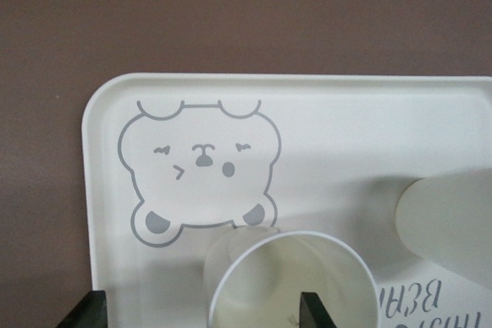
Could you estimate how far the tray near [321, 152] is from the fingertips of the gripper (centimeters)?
12.8
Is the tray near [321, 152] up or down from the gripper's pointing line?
up
